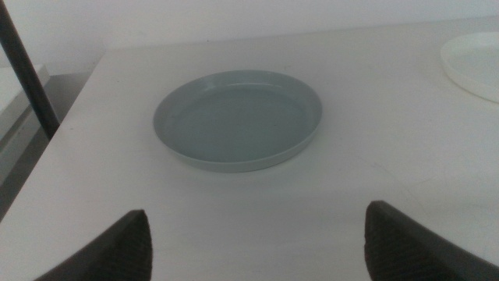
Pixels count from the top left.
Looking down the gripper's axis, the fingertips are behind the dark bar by 28.0 cm.
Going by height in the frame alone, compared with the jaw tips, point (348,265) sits lower.
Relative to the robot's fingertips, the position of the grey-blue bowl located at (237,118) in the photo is higher.
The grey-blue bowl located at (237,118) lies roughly 29.6 cm from the fingertips.
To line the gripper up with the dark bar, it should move 24.0 cm to the left and 0.2 cm up.
